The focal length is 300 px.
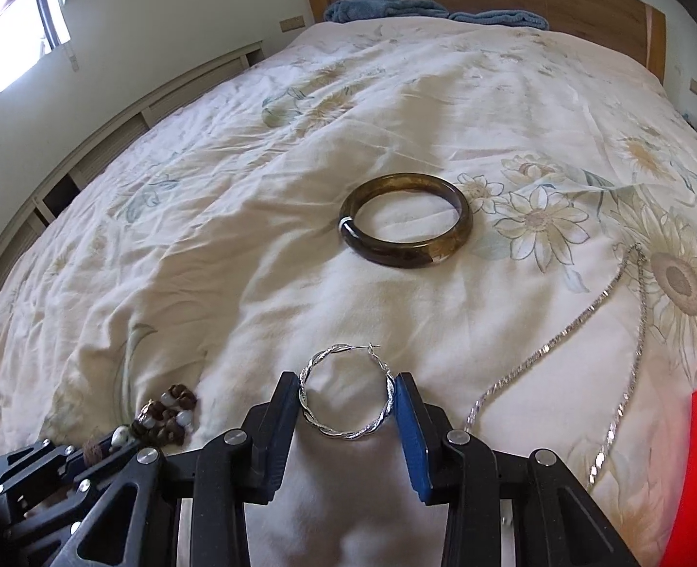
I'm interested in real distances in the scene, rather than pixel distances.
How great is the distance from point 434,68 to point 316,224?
371 mm

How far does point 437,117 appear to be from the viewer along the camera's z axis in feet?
0.792

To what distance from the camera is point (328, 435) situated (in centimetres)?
10.6

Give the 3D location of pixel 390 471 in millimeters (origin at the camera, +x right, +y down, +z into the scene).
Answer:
(16, 69, 95)

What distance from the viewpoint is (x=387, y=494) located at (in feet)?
0.295

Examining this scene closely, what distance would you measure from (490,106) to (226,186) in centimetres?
27.7

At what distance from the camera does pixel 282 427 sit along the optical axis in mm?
86

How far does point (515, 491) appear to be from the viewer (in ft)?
0.190

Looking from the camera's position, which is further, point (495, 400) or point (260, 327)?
point (260, 327)

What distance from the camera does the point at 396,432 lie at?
10.3 cm

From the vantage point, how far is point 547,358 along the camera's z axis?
106 mm

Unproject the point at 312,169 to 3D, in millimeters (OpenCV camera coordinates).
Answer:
(-23, -73, 182)

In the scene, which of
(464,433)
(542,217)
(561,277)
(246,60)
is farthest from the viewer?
(246,60)

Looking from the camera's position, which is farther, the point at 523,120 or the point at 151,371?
the point at 523,120

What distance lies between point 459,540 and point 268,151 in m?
0.296

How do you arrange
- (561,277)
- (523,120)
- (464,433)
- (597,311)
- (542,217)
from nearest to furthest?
(464,433), (597,311), (561,277), (542,217), (523,120)

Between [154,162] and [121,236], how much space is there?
256 millimetres

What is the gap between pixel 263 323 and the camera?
0.476 feet

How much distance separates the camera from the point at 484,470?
2.32 inches

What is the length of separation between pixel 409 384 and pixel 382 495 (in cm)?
4.4

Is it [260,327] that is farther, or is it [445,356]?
[260,327]

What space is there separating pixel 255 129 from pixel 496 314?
31.5 cm

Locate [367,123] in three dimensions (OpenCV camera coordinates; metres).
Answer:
(0.015, -0.125, 0.210)
